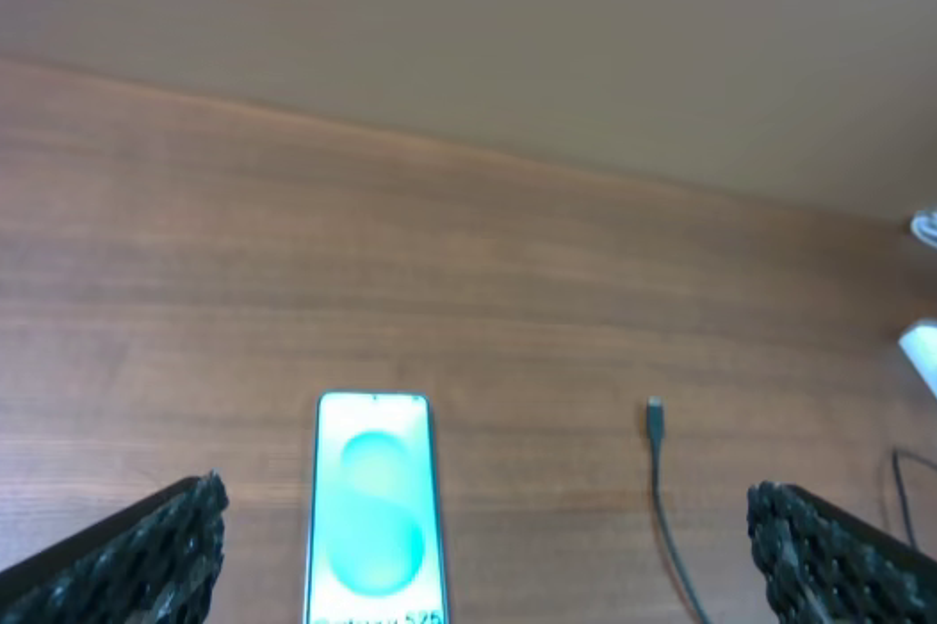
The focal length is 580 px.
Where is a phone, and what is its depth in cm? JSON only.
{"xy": [376, 560], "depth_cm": 30.1}
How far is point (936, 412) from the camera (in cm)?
54.3
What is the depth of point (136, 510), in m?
0.077
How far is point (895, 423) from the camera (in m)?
0.514
